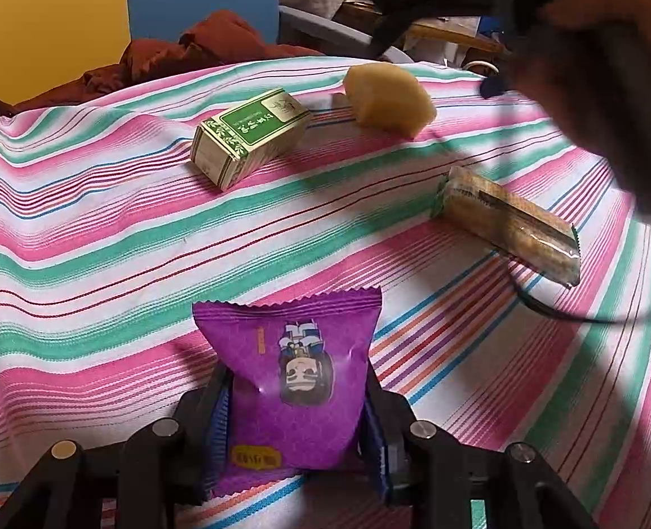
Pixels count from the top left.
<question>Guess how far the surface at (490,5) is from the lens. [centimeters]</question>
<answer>13.2 centimeters</answer>
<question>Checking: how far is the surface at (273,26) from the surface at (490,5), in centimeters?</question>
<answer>77.7 centimeters</answer>
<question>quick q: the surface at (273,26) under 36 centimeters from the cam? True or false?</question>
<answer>False</answer>
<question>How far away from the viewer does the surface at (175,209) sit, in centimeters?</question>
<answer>16.8 centimeters</answer>
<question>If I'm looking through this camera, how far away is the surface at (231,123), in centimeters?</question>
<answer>17.2 centimeters</answer>
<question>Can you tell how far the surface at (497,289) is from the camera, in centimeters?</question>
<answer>16.9 centimeters</answer>
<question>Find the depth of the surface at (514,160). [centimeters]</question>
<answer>28.6 centimeters</answer>
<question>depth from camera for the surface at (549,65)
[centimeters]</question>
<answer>11.0 centimeters</answer>
